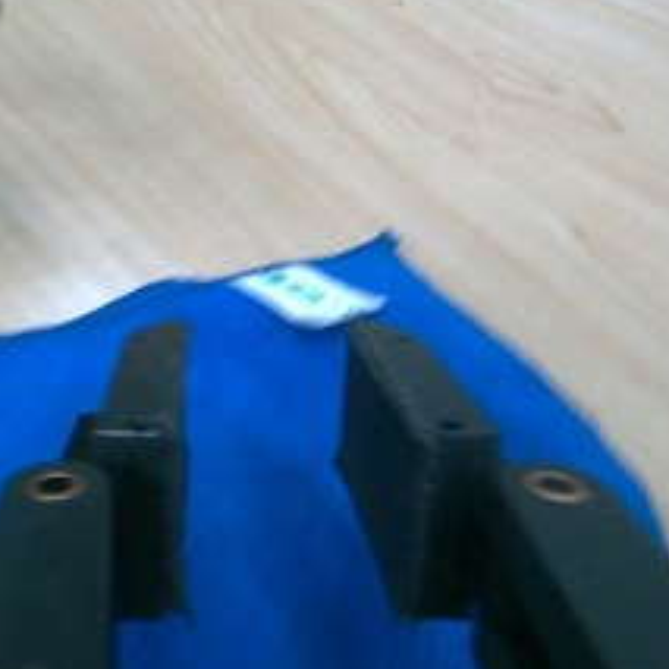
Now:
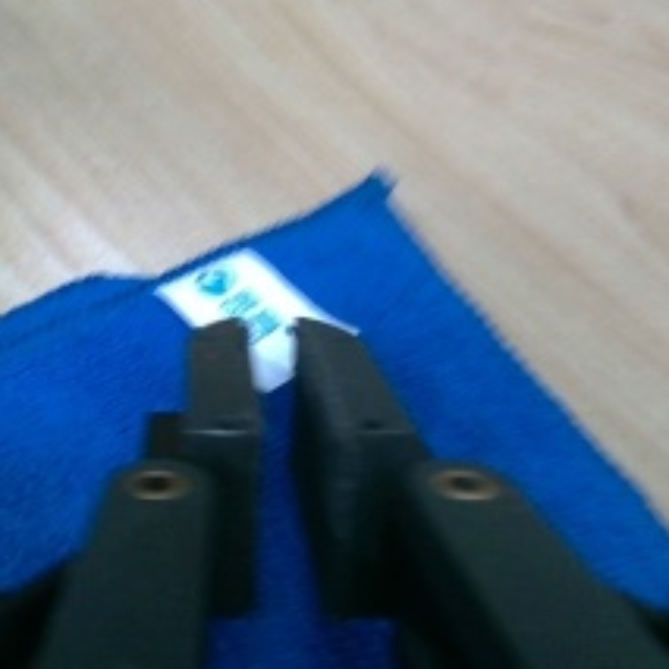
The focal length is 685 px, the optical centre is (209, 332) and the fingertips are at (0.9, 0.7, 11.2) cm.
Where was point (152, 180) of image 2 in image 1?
[203, 212]
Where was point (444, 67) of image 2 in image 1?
[432, 126]
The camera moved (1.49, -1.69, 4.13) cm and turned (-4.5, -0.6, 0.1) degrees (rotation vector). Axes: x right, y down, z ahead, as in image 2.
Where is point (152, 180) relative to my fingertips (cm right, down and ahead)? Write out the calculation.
Match in image 1: (203, 212)
Lens distortion: small
Corrected for the turn = (203, 212) rotated by (4.5, 0.6, -0.1) degrees = (210, 156)
Disparity in x = 210 − 152 = 58 px
Pixels from centre = 210 − 209 = 1 px
Depth = (focal length × move right − pixels from centre × move ahead) ÷ disparity = (685 × 1.49 − 1 × 4.13) ÷ 58 = (1020.65 − 4.13) ÷ 58 = 1016.52 ÷ 58 = 17.5 cm
Right of the camera = (x − centre x) × depth ÷ focal length = (152 − 209) × 17.5 ÷ 685 = -1.5 cm
Down from the camera = (y − centre y) × depth ÷ focal length = (180 − 332) × 17.5 ÷ 685 = -3.9 cm
From the fingertips = (right, down, depth) − fingertips = (-1.5, -3.9, 17.5) − (0.9, 0.7, 11.2) = (-2.4, -4.6, 6.3) cm
If I closed now, would that point be between the fingertips? no
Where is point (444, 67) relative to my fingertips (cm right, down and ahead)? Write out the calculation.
Match in image 1: (432, 126)
Lens distortion: small
Corrected for the turn = (432, 126) rotated by (4.5, 0.6, -0.1) degrees = (446, 65)
Disparity in x = 446 − 444 = 2 px, too small to triangulate
Estimated depth ≈ 18.7 cm
Right of the camera = (x − centre x) × depth ÷ focal length = (444 − 209) × 18.7 ÷ 685 = 6.4 cm
Down from the camera = (y − centre y) × depth ÷ focal length = (67 − 332) × 18.7 ÷ 685 = -7.2 cm
From the fingertips = (right, down, depth) − fingertips = (6.4, -7.2, 18.7) − (0.9, 0.7, 11.2) = (5.5, -7.9, 7.5) cm
If I closed now, would that point be between the fingertips? no
